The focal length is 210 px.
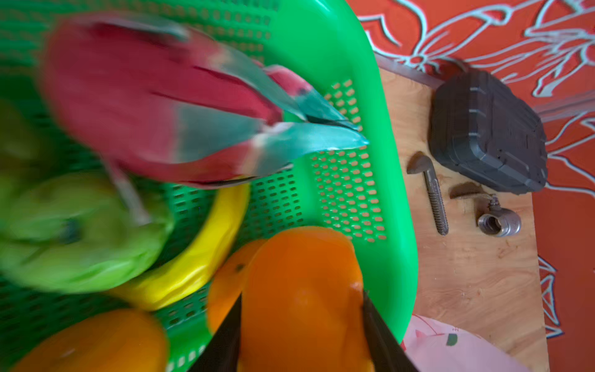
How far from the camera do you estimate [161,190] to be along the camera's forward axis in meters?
0.17

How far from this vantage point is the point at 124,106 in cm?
8.5

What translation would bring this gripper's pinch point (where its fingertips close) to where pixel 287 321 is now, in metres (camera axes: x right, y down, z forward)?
(-0.004, -0.007, -0.026)

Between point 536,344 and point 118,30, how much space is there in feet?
2.55

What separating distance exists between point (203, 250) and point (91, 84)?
0.11 metres

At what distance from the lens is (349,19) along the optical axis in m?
0.15

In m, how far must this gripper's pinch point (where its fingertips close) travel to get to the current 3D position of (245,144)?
0.07

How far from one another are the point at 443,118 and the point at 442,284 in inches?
9.53

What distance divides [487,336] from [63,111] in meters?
0.59

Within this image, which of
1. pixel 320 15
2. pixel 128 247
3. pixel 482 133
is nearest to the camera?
pixel 128 247

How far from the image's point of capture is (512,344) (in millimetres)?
402

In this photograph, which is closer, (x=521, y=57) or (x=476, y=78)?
(x=476, y=78)

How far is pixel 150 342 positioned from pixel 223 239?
6.9 cm

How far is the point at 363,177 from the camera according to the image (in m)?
0.18

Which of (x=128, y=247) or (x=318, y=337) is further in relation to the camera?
(x=128, y=247)

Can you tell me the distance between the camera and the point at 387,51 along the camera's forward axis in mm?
330

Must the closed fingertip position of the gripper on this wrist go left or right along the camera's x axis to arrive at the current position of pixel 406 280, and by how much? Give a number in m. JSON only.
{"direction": "right", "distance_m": 0.082}

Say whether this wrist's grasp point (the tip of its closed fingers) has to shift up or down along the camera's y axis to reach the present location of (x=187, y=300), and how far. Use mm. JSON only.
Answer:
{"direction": "down", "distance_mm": 46}

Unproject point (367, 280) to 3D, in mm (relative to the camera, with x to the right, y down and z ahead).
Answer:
(57, 83, 182)

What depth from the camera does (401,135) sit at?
0.32 meters

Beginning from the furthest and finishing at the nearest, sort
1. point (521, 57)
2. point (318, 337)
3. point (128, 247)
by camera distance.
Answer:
point (521, 57) > point (128, 247) > point (318, 337)

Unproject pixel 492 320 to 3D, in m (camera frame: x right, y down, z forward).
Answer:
(0.346, 0.241, 0.379)

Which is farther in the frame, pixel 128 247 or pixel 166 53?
pixel 128 247

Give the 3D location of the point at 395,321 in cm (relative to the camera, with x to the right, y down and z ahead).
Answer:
(7.0, 10.0, 15.6)

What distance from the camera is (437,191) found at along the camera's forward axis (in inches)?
12.80

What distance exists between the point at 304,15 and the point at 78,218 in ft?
0.59

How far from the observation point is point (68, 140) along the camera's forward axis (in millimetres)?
151
